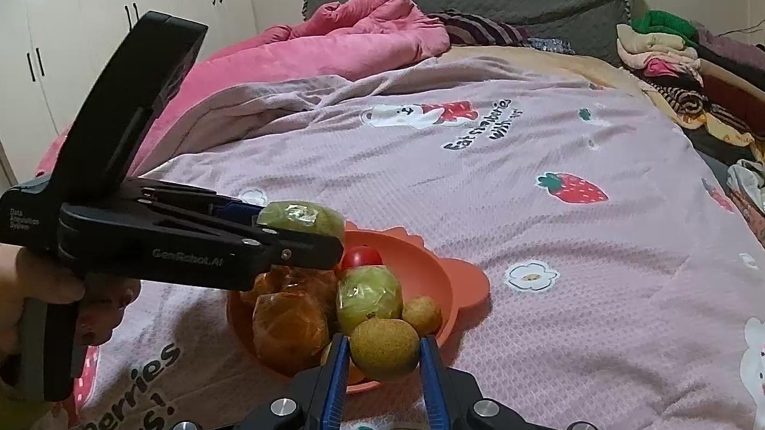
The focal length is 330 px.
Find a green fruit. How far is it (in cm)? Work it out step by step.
Location: (385, 347)
Endpoints: (384, 319), (384, 381)
Size in pixels = 381 - 319 = 62 px
Actual size ≈ 2.3 cm
Distance = focal length × actual size / size in pixels = 330 × 2.3 / 62 = 12.2 cm
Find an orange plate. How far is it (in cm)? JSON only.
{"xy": [457, 284], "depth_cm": 19.1}
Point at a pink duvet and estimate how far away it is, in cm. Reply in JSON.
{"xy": [409, 37], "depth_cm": 82.8}
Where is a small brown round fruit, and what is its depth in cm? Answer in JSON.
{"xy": [421, 311], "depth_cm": 17.6}
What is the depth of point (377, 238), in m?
0.246
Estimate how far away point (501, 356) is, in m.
0.165
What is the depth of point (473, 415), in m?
0.072
